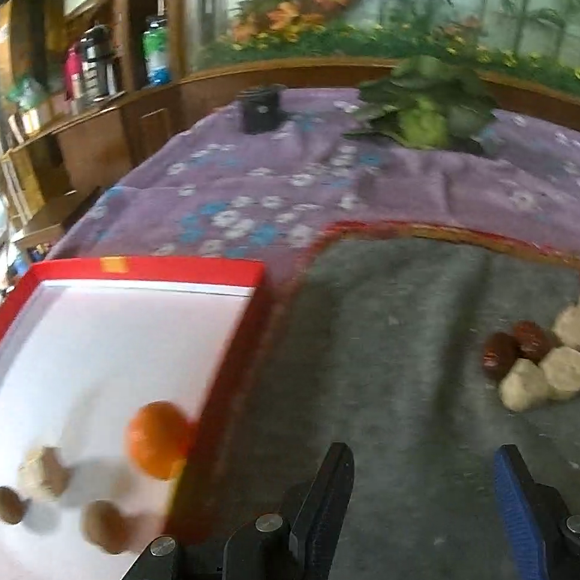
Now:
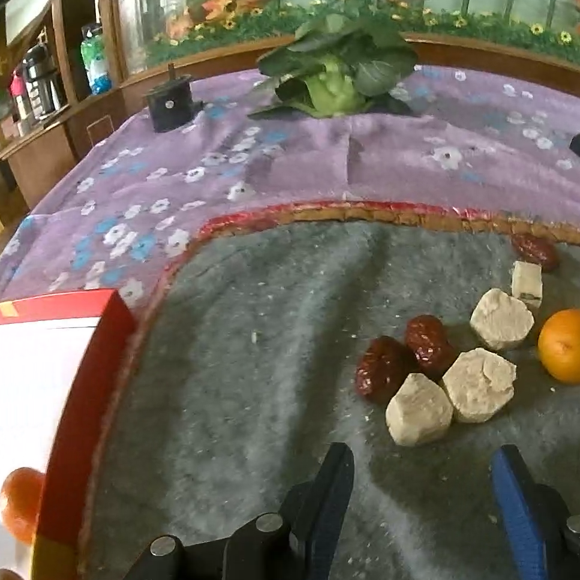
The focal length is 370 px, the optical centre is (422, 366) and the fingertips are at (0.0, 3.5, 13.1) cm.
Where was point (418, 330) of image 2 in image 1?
[524, 329]
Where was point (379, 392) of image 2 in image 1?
[500, 369]
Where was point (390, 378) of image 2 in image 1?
[507, 360]
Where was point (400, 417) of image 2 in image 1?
[519, 386]
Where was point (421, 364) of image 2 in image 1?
[526, 353]
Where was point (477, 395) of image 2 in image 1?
[565, 377]
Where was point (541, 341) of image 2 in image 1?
out of view
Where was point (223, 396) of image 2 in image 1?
[369, 363]
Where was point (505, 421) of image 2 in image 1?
out of view
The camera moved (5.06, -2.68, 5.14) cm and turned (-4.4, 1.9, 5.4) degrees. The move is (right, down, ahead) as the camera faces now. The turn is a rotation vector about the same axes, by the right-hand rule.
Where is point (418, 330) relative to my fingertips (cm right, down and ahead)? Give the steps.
In image 1: (524, 329)
Lens distortion: small
Without the rotation = (524, 329) rotated by (4.4, -1.9, -5.4) degrees = (507, 292)
Disparity in x = 507 - 418 = 89 px
Pixels from centre = 507 - 422 = 85 px
Depth = (focal length × move right - pixels from centre × move ahead) / disparity = (370 × 5.06 - 85 × 5.14) / 89 = (1872.2 - 436.9) / 89 = 1435.3 / 89 = 16.1 cm
Right of the camera = (x - centre x) × depth / focal length = (418 - 422) × 16.1 / 370 = -0.2 cm
Down from the camera = (y - centre y) × depth / focal length = (330 - 366) × 16.1 / 370 = -1.6 cm
Offset = (right, down, depth) - fingertips = (-0.2, -1.6, 16.1) - (0.0, 3.5, 13.1) = (-0.2, -5.1, 3.0) cm
Between the fingers? no
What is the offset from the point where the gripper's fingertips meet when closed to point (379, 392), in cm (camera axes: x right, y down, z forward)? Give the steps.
In image 1: (500, 369)
Lens distortion: small
Without the rotation = (500, 369) rotated by (4.4, -1.9, -5.4) degrees = (486, 334)
Disparity in x = 486 - 379 = 107 px
Pixels from centre = 486 - 422 = 64 px
Depth = (focal length × move right - pixels from centre × move ahead) / disparity = (370 × 5.06 - 64 × 5.14) / 107 = (1872.2 - 328.96) / 107 = 1543.24 / 107 = 14.4 cm
Right of the camera = (x - centre x) × depth / focal length = (379 - 422) × 14.4 / 370 = -1.7 cm
Down from the camera = (y - centre y) × depth / focal length = (392 - 366) × 14.4 / 370 = 1.0 cm
Offset = (right, down, depth) - fingertips = (-1.7, 1.0, 14.4) - (0.0, 3.5, 13.1) = (-1.7, -2.5, 1.3) cm
Between the fingers? no
